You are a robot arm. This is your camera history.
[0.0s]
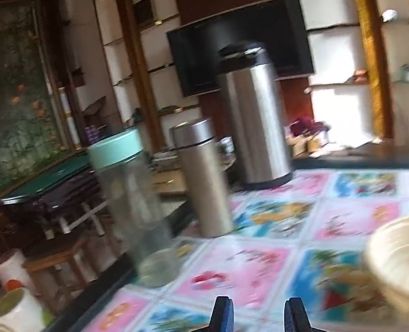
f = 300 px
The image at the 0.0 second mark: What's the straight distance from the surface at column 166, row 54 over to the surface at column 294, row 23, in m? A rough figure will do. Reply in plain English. The distance is about 1.3m.
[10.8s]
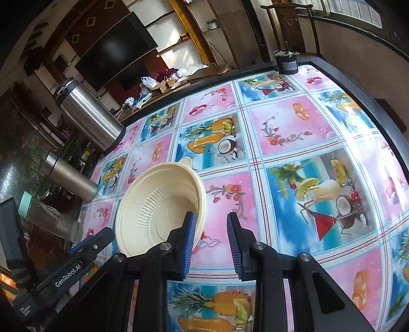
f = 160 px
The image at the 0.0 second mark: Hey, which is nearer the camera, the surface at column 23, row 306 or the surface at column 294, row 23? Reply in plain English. Pretty sure it's the surface at column 23, row 306.
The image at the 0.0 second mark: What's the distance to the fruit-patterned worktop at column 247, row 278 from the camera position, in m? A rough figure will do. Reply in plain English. It's 0.4m away.
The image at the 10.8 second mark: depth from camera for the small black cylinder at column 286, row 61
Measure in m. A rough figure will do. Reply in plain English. 0.3m.
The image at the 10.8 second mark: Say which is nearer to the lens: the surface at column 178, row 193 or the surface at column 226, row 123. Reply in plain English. The surface at column 178, row 193 is closest.
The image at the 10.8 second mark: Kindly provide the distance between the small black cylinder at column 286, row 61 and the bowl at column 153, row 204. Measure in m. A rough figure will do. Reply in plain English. Somewhere around 0.4m.
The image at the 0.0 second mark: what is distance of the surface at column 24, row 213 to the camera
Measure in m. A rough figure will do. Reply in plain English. Approximately 1.6m.
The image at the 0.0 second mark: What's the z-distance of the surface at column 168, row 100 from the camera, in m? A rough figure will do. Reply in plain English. Close to 3.0m.
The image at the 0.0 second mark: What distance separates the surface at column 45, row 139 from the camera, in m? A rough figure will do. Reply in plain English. 3.0m from the camera.
